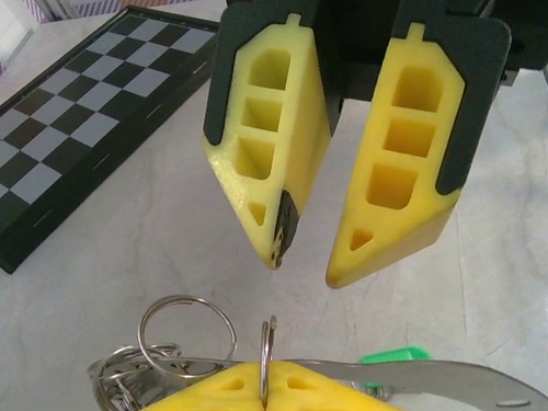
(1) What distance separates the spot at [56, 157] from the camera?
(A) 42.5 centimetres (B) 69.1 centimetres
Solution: A
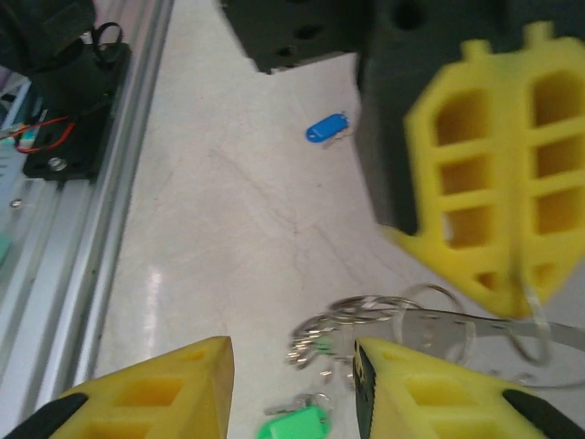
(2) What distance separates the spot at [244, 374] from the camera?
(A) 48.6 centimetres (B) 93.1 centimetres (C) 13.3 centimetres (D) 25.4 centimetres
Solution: D
